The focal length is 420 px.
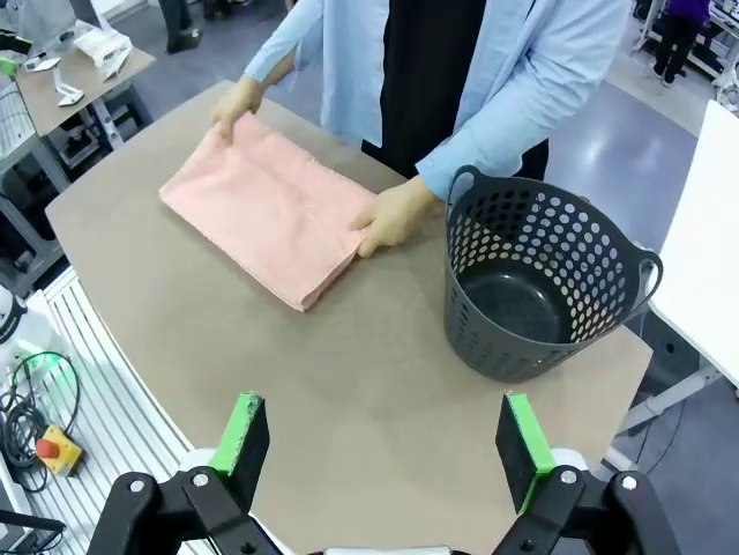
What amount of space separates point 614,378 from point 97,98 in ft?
6.542

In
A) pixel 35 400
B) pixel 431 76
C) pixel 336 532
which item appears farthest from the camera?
pixel 35 400

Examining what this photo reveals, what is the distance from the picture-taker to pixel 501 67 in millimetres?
530

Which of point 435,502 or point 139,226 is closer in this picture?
point 435,502

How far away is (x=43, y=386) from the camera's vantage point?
71.7 cm

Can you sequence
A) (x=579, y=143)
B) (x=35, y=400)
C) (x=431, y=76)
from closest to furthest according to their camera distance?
1. (x=431, y=76)
2. (x=35, y=400)
3. (x=579, y=143)

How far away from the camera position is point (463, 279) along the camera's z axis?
2.137 ft

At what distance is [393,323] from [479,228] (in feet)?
0.634

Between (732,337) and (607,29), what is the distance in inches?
25.25

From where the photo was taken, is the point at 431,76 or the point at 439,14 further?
the point at 431,76

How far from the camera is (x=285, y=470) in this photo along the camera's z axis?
0.523 m

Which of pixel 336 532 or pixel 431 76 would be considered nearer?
pixel 336 532

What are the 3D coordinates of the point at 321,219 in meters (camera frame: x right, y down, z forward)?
(-0.086, -0.113, 0.711)

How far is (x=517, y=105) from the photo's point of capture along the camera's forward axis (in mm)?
524

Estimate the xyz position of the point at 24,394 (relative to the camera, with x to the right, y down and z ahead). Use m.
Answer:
(-0.777, 0.247, 0.681)

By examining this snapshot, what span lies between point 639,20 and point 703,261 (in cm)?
411.9

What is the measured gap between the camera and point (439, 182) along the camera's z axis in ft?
1.941

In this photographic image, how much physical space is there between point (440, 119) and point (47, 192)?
2.081 m

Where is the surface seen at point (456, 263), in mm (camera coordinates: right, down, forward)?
(123, -31, 595)

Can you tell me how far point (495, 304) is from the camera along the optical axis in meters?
0.647

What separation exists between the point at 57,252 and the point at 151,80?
5.543 feet

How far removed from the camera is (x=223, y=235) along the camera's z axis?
699 millimetres

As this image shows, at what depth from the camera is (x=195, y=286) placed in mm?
677
